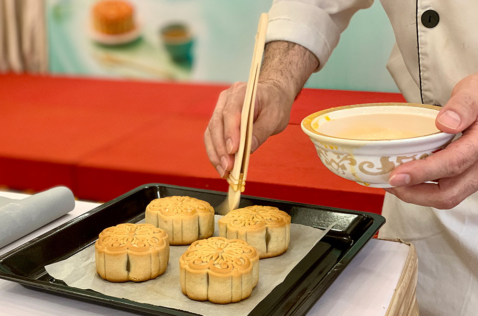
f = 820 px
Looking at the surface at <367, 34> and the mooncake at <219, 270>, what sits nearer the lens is the mooncake at <219, 270>.
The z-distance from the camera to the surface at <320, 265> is 77.8 centimetres.
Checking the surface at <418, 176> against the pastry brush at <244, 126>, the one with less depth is the surface at <418, 176>.
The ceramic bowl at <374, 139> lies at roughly 70.2 centimetres from the camera.
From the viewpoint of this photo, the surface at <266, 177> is 109.6 centimetres away.
